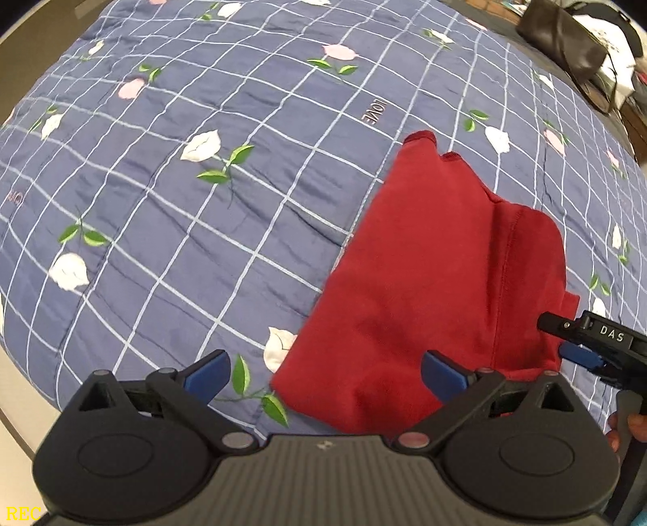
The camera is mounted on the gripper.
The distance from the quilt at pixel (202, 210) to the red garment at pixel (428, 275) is 8.2 inches.
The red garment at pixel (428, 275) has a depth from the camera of 8.7 inches.
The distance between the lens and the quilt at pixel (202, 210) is 10.2 inches.
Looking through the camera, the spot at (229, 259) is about 10.0 inches away.
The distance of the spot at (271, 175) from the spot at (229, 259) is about 3.6 inches.
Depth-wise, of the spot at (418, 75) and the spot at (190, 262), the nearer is the spot at (190, 262).
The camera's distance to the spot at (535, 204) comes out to 12.5 inches.
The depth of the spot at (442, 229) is 9.1 inches.
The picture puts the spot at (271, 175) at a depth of 10.8 inches.
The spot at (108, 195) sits 9.9 inches from the camera.
